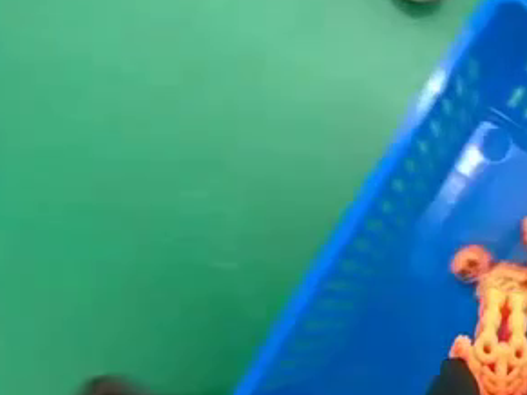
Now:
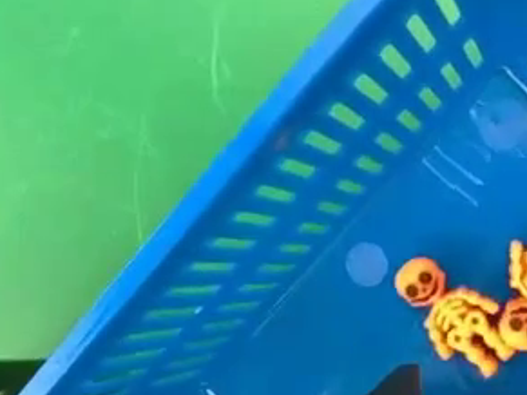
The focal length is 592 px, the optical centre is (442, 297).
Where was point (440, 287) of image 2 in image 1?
[484, 265]
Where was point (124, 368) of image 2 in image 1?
[293, 355]
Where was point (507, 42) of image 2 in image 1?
[498, 90]
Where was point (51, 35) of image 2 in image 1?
[136, 147]
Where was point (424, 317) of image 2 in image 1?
[474, 290]
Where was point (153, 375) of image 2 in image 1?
[299, 367]
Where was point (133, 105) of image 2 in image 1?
[215, 186]
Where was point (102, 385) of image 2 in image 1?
[282, 369]
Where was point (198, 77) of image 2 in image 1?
[265, 155]
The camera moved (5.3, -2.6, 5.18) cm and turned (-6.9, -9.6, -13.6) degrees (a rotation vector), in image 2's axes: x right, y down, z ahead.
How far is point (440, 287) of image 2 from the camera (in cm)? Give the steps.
Same point in image 1: (484, 265)
Lens distortion: small
Without the rotation = (484, 265) rotated by (6.9, 9.6, 13.6) degrees = (602, 215)
Disparity in x = 602 - 440 = 162 px
Pixels from centre = 602 - 442 = 160 px
Depth = (focal length * move right - pixels from centre * move ahead) / disparity = (592 * 5.3 - 160 * 5.18) / 162 = (3137.6 - 828.8) / 162 = 2308.8 / 162 = 14.3 cm
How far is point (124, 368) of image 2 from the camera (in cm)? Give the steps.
Same point in image 1: (293, 355)
Lens distortion: small
Without the rotation = (293, 355) rotated by (6.9, 9.6, 13.6) degrees = (394, 259)
Disparity in x = 394 - 124 = 270 px
Pixels from centre = 394 - 442 = -48 px
Depth = (focal length * move right - pixels from centre * move ahead) / disparity = (592 * 5.3 - (-48) * 5.18) / 270 = (3137.6 - (-248.64)) / 270 = 3386.24 / 270 = 12.5 cm
